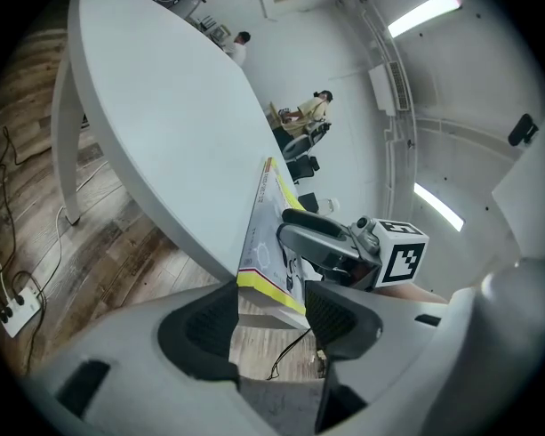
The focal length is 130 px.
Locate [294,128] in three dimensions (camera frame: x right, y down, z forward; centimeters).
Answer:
(32.8, -131.9, 175.1)

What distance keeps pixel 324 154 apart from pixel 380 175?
5.664 ft

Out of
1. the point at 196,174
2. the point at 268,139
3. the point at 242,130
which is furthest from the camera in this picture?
the point at 268,139

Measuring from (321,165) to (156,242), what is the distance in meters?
3.358

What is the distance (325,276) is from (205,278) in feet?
3.222

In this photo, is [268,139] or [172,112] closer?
[172,112]

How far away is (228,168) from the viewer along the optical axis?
5.53 inches

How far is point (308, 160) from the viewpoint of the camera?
9.263 feet

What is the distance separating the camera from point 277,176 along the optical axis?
0.264 m

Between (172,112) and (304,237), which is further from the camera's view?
(304,237)

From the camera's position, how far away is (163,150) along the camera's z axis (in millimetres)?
68

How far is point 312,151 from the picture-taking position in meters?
2.869

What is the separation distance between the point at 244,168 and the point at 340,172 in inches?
140.79

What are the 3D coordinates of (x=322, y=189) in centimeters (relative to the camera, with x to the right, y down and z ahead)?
(132.5, -74.6, 341.6)

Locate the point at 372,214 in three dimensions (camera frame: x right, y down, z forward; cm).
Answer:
(317.7, -9.3, 372.4)

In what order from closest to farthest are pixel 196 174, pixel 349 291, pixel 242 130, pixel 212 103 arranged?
pixel 349 291
pixel 196 174
pixel 212 103
pixel 242 130

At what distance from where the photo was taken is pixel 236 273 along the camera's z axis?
0.102 meters

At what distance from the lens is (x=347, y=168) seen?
3.018 metres

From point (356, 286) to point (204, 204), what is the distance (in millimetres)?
186

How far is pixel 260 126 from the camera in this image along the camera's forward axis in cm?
34.5

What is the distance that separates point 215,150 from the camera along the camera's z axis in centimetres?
12.5

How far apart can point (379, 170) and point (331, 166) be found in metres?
1.398
